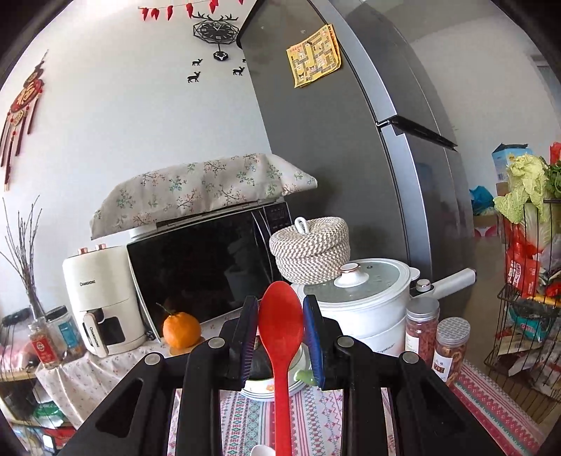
What distance separates the grey refrigerator @ column 344, row 147 from the camera in inches?
=> 22.7 inches
what is distance between the spot at pixel column 382, row 239 and the grey refrigerator @ column 344, row 147
Answer in inches.
=> 11.5 inches
What's the z-distance of the red plastic spoon @ column 281, row 330 from the camera in inches?
=> 4.4 inches
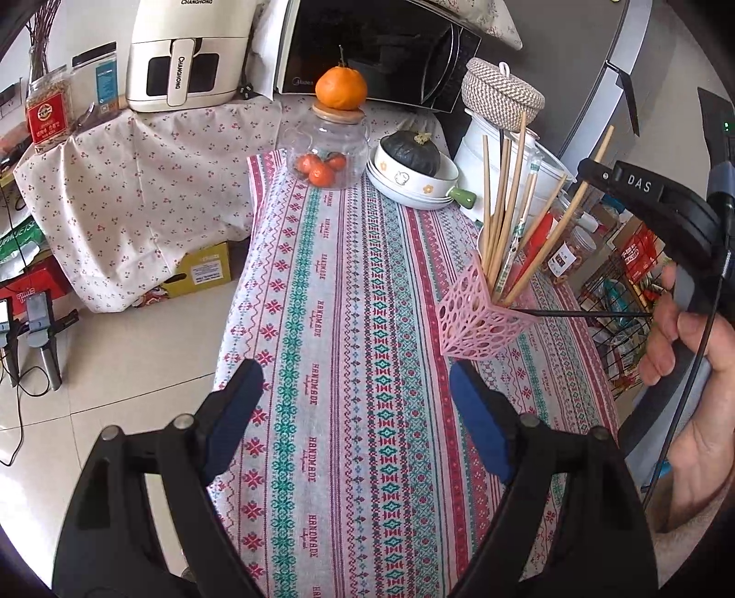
What distance separates the spot at pixel column 590, row 301 from the camera in inches?
=> 21.0 inches
what is distance between the spot at pixel column 356, row 144 and the holder @ column 478, row 322
Answer in inches.
=> 13.0 inches
What's the z-distance of the holder @ column 478, row 322 from the camera in inches?
=> 9.9 inches
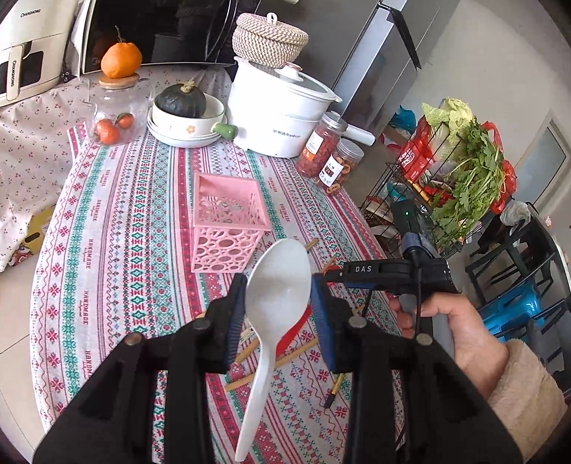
What distance separates the squash @ column 184, row 112 from the camera in inches?
=> 13.3 inches
what is distance between the spot at pixel column 223, row 228 and the squash @ column 184, row 112
Answer in inches.
=> 10.8 inches
What's the z-distance of the white cooker pot @ column 281, row 112 from the camera in inches?
=> 15.3 inches
